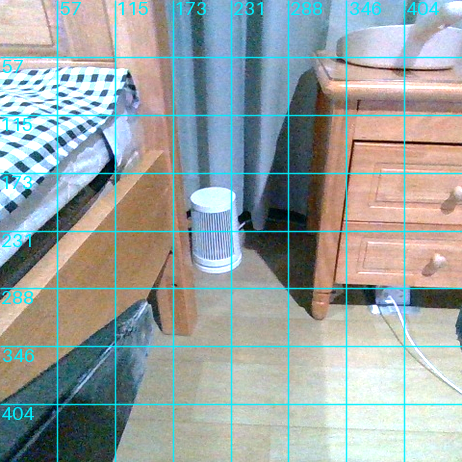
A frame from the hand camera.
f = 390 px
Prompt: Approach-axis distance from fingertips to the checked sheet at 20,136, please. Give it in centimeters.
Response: 25.0 cm

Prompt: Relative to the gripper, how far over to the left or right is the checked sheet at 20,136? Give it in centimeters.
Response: 22.3 cm to the left

